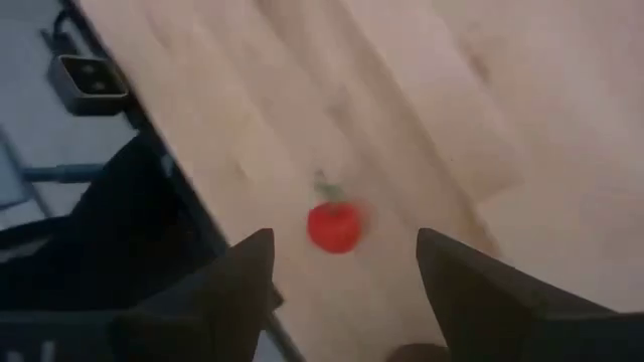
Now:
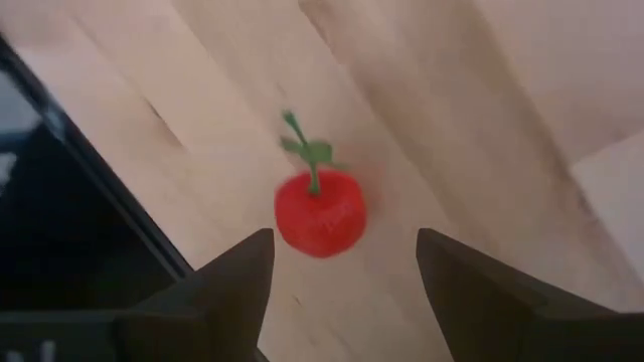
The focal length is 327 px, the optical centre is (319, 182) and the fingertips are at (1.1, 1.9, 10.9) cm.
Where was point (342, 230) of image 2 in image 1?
[347, 238]
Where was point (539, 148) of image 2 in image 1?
[454, 195]
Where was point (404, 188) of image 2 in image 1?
[383, 215]
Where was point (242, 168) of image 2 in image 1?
[284, 200]
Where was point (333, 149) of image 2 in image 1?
[343, 191]
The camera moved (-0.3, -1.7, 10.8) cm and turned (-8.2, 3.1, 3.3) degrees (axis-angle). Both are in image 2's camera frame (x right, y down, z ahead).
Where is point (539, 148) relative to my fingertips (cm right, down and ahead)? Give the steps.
In image 1: (454, 195)
Lens distortion: small
With the camera's turn undone = (454, 195) rotated by (8.2, -3.1, -3.3) degrees = (434, 141)
Shift in x = 434 - 539 = -105 px
Pixels from centre = 434 - 319 = 115 px
Depth = (focal length · move right - pixels from centre · move ahead) / shift = (327 · (-0.3) - 115 · 10.8) / (-105) = (-98.1 - 1242) / (-105) = -1340.1 / (-105) = 12.8 cm
Right of the camera = (x - centre x) · depth / focal length = (539 - 319) · 12.8 / 327 = 8.6 cm
Down from the camera = (y - centre y) · depth / focal length = (148 - 182) · 12.8 / 327 = -1.3 cm
Offset = (right, down, depth) - fingertips = (8.6, -1.3, 12.8) - (1.1, 1.9, 10.9) = (7.5, -3.2, 1.9) cm
Between the fingers? no
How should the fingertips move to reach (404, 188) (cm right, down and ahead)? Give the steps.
In image 1: (383, 215)
Lens distortion: small
With the camera's turn undone = (383, 215) rotated by (8.2, -3.1, -3.3) degrees = (365, 165)
Shift in x = 365 - 404 = -39 px
Pixels from centre = 365 - 319 = 46 px
Depth = (focal length · move right - pixels from centre · move ahead) / shift = (327 · (-0.3) - 46 · 10.8) / (-39) = (-98.1 - 496.8) / (-39) = -594.9 / (-39) = 15.3 cm
Right of the camera = (x - centre x) · depth / focal length = (404 - 319) · 15.3 / 327 = 4.0 cm
Down from the camera = (y - centre y) · depth / focal length = (188 - 182) · 15.3 / 327 = 0.3 cm
Offset = (right, down, depth) - fingertips = (4.0, 0.3, 15.3) - (1.1, 1.9, 10.9) = (2.9, -1.6, 4.4) cm
Between the fingers? no
